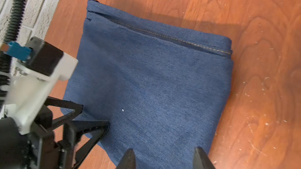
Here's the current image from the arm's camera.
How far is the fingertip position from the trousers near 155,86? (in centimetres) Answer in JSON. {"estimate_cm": 13.4}
